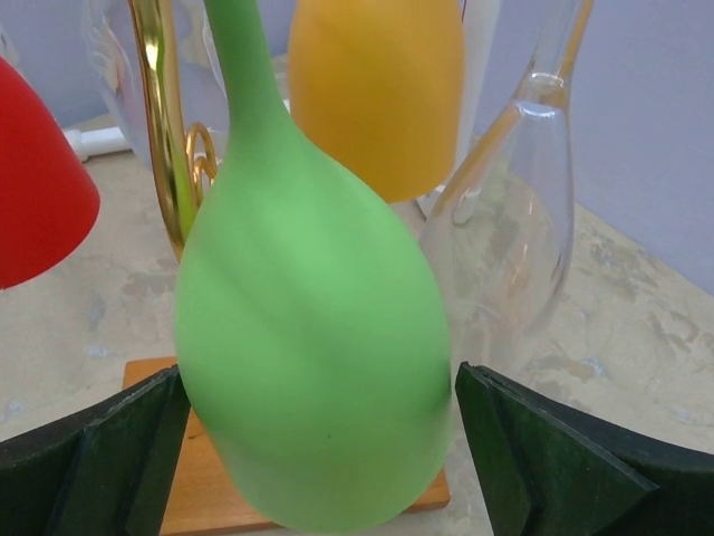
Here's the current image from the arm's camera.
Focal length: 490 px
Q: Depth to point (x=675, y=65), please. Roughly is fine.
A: Around 38 centimeters.
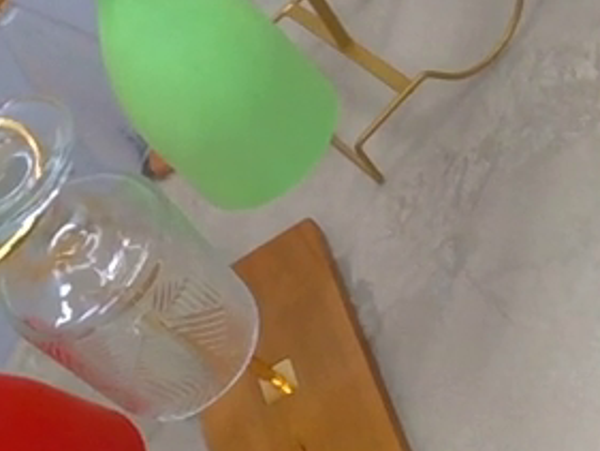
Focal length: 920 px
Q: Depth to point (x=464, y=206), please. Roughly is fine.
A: Around 60 centimeters.
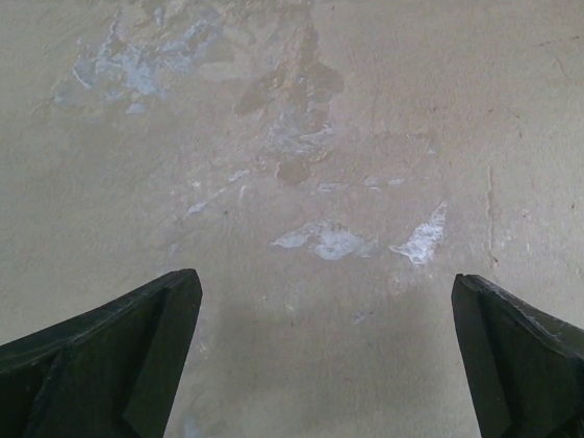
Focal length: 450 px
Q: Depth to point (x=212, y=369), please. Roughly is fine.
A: Around 18 centimeters.
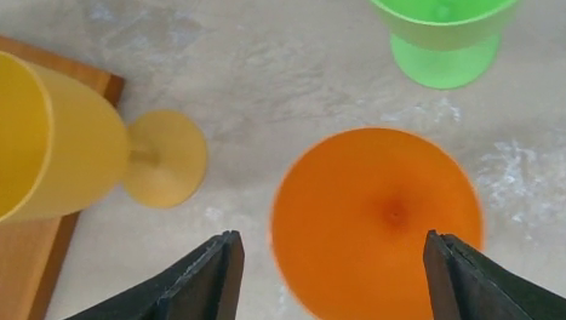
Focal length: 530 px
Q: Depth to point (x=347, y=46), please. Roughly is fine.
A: Around 37 centimeters.
